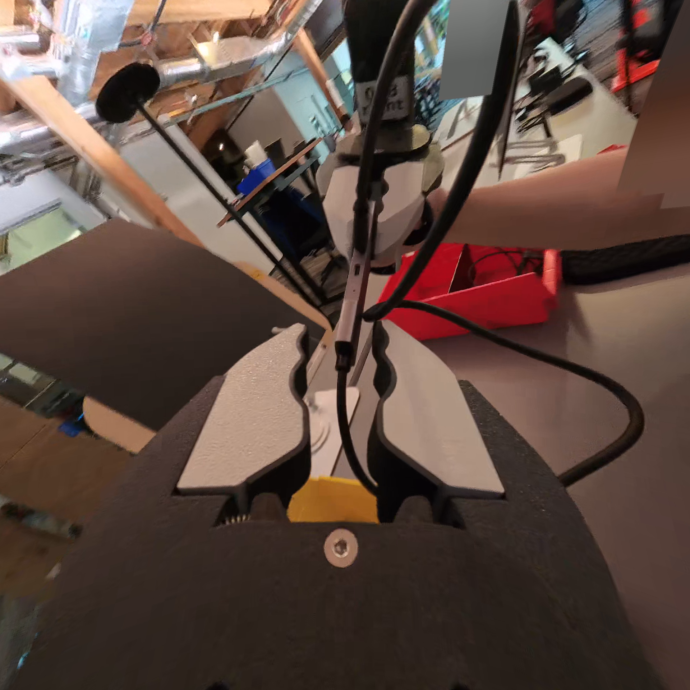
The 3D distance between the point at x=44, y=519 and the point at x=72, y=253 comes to 3.74 m.
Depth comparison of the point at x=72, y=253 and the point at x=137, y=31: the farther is the point at x=137, y=31.
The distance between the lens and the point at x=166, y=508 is 0.06 m.
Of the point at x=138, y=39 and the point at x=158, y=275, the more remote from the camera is the point at x=138, y=39.
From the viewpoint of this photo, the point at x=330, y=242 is 3.14 m away.
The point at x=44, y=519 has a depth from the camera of 2.70 m.
